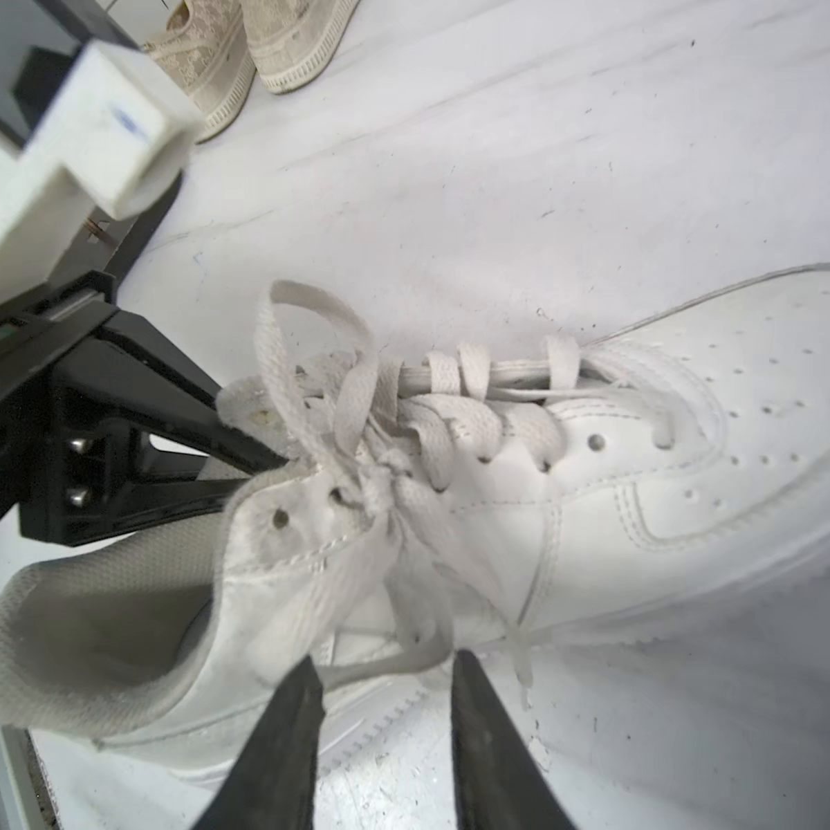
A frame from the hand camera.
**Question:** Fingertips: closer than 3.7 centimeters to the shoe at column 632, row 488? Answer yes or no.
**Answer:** No.

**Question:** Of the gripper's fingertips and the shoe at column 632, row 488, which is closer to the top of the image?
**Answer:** The shoe at column 632, row 488.

